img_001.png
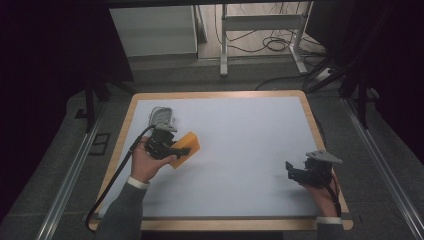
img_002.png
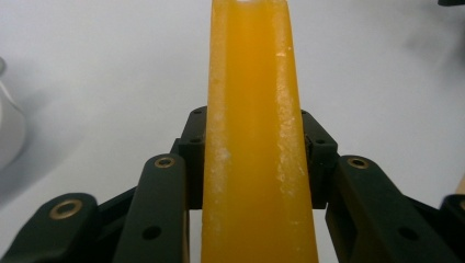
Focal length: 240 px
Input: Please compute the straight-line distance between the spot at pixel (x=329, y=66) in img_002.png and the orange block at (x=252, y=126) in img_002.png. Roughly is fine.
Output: 9 inches.
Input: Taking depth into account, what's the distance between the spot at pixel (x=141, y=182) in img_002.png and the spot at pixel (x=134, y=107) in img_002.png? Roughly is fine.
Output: 7 inches.
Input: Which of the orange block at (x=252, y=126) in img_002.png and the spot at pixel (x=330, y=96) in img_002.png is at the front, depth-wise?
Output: The orange block at (x=252, y=126) in img_002.png.
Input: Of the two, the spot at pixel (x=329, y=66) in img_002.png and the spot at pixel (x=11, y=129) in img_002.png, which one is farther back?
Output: The spot at pixel (x=329, y=66) in img_002.png.
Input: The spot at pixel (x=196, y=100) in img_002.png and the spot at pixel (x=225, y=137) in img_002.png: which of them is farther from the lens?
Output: The spot at pixel (x=196, y=100) in img_002.png.
